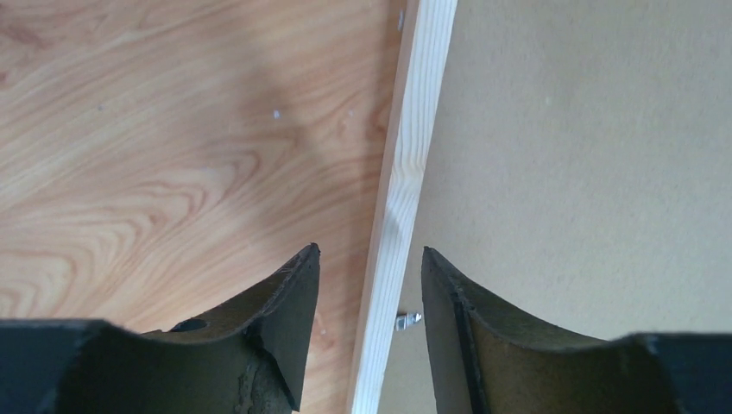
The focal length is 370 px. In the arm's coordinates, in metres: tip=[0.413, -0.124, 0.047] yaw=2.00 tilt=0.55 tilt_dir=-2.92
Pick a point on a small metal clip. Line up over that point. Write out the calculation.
Small metal clip: at (407, 319)
Where the gripper would land: (360, 219)
Gap right in the image: about 0.028 m
Gap up in the image: about -0.061 m
Image right, in the arm's axes = (cos(yaw), sin(yaw)) = (cos(2.00), sin(2.00)) = (-0.416, 0.909)
Image up, in the arm's axes = (-sin(yaw), cos(yaw)) = (-0.909, -0.416)
Move = gap right * image right + gap up * image up = 0.028 * (-0.416, 0.909) + (-0.061) * (-0.909, -0.416) = (0.044, 0.051) m
Goal = tip + move = (0.413, -0.124) + (0.044, 0.051) = (0.457, -0.073) m
Length of the move = sqrt(0.044^2 + 0.051^2) = 0.067 m
Already lined up (within 0.02 m)? 0.067 >= 0.02, so no
